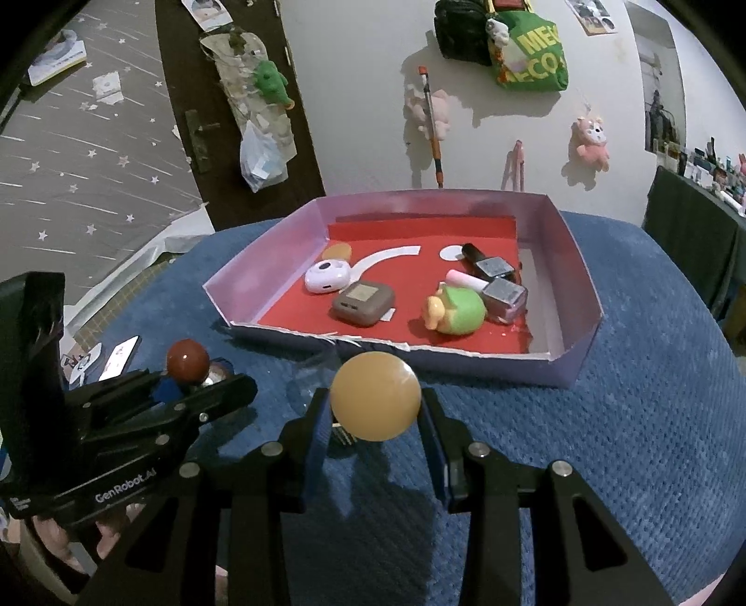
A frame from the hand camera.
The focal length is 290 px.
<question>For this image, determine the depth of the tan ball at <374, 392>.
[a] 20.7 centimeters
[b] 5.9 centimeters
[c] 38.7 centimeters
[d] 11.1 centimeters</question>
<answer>[d]</answer>
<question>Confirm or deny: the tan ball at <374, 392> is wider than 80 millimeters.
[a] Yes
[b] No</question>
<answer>[b]</answer>
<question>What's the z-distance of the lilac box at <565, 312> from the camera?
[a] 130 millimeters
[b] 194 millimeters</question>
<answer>[b]</answer>
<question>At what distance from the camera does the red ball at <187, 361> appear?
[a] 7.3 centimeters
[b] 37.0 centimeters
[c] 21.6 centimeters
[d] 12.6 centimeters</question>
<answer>[d]</answer>
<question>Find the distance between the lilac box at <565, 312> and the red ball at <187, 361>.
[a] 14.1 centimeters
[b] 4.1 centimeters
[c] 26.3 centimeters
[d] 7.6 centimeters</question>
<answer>[c]</answer>
